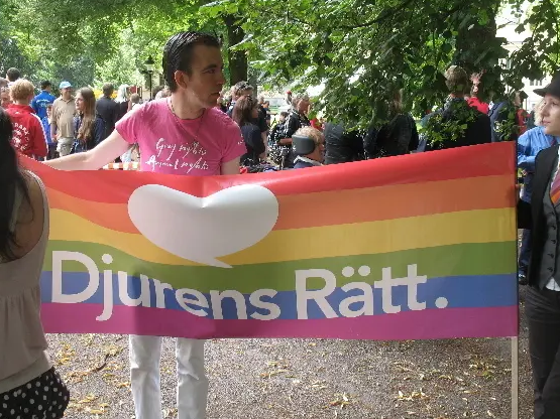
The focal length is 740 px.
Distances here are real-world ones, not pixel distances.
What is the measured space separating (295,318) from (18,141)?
5.74m

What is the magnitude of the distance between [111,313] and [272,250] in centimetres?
87

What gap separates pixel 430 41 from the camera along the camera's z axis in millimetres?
5234

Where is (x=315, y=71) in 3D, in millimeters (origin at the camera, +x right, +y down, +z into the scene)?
(240, -942, 4997)

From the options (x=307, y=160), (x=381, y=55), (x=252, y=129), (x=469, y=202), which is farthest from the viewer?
(x=252, y=129)

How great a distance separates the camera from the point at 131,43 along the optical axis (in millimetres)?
58566

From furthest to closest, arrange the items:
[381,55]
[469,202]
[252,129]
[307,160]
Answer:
[252,129] → [307,160] → [381,55] → [469,202]

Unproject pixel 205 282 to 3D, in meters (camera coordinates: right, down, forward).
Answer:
(-0.37, 0.36, 3.66)

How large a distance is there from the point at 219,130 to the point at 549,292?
176 cm

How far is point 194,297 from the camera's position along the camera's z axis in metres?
3.66

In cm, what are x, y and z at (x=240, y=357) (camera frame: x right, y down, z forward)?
(-31, 116, 579)

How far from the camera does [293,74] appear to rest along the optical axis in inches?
204

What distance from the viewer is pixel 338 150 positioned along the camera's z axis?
6666 millimetres

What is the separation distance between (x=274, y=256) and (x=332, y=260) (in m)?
0.28

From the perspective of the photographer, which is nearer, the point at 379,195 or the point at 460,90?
the point at 379,195

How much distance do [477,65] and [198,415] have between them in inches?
110

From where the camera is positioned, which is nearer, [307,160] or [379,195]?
[379,195]

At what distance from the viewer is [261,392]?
5.07 meters

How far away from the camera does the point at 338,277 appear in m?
3.62

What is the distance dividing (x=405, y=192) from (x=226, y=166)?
891 mm

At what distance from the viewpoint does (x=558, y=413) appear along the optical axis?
338 cm

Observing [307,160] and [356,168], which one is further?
[307,160]

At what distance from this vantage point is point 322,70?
193 inches
